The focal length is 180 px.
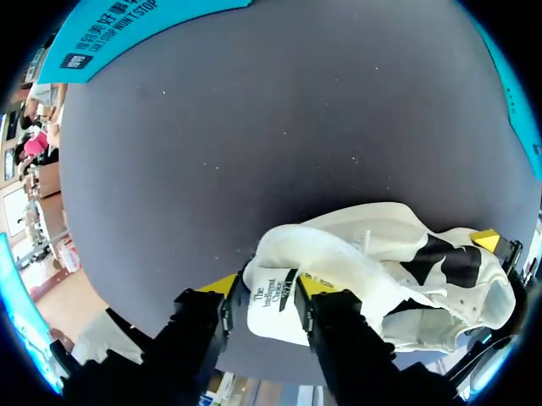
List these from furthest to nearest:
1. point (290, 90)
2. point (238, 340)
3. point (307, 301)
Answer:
point (238, 340), point (290, 90), point (307, 301)

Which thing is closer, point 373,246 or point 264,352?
point 373,246

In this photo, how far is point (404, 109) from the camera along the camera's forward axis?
0.323 feet

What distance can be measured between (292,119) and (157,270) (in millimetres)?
240

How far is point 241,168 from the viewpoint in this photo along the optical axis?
5.46 inches

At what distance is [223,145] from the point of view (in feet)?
0.444

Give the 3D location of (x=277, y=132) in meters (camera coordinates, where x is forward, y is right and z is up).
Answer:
(0.126, 0.006, 0.056)

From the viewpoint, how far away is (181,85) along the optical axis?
12.4cm

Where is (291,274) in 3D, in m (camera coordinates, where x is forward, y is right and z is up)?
(0.101, 0.013, -0.040)

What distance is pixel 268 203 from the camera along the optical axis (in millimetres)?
143

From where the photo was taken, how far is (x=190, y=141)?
5.46 inches

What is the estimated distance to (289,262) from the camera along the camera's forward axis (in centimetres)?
10.4

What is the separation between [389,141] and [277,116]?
9.0 cm

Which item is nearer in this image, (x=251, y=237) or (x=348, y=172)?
(x=348, y=172)

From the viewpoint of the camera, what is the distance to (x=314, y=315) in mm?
71

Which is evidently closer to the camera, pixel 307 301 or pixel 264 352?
pixel 307 301

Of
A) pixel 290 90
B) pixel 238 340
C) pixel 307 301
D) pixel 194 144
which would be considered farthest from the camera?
pixel 238 340

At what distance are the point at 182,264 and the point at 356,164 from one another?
0.670ft

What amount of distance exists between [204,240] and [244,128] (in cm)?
11.0

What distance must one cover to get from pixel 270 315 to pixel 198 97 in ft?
0.577

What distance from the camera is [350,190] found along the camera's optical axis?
129 mm

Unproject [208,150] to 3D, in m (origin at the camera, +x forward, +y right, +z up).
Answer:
(0.138, -0.051, 0.048)

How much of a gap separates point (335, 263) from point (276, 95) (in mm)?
125
